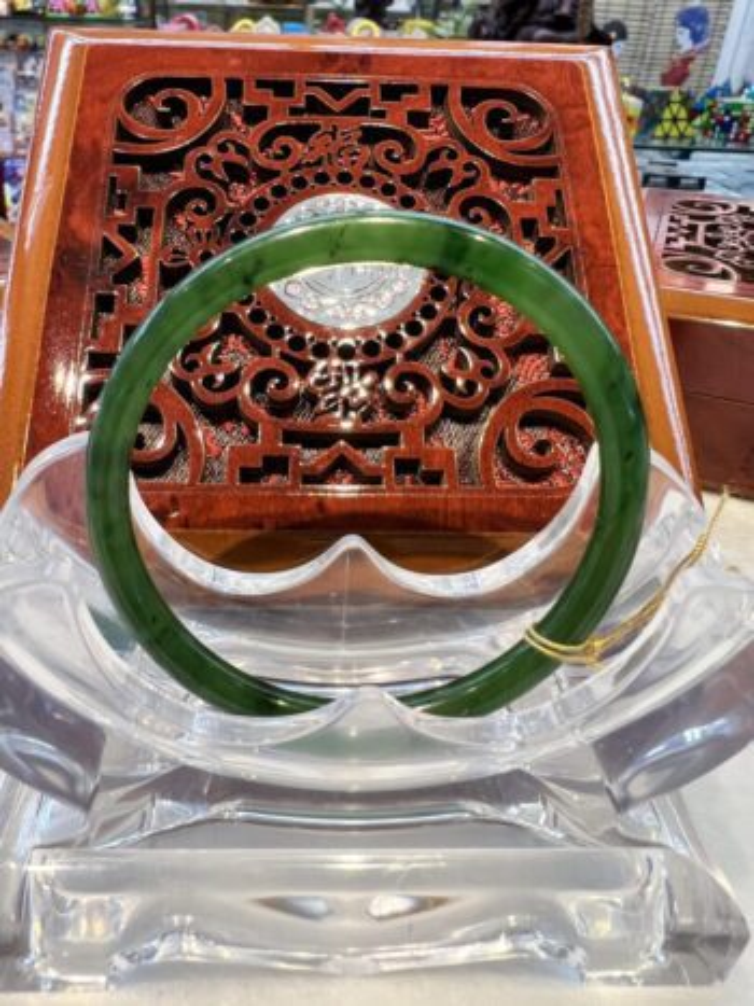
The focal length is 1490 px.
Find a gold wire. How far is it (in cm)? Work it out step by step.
Location: (634, 621)
Edges: (561, 662), (727, 500)
Span in pixels = sqrt((727 - 561)^2 + (662 - 500)^2) = 232 px
True span ≈ 3.1 cm
Distance = focal length * true span / span in pixels = 1490 * 3.1 / 232 = 19.9 cm
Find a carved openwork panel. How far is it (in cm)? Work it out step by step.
Location: (354, 332)
Edges: (50, 216), (658, 352)
Span in pixels = sqrt((658 - 50)^2 + (352 - 216)^2) = 623 px
True span ≈ 11.5 cm
Distance = focal length * true span / span in pixels = 1490 * 11.5 / 623 = 27.5 cm
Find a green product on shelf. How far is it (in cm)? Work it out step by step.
Location: (358, 248)
Edges: (87, 485), (638, 403)
Span in pixels = sqrt((638 - 87)^2 + (485 - 403)^2) = 557 px
True span ≈ 7.0 cm
Distance = focal length * true span / span in pixels = 1490 * 7.0 / 557 = 18.7 cm
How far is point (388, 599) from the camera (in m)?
0.24
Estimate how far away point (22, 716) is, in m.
0.19
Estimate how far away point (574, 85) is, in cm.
29.5
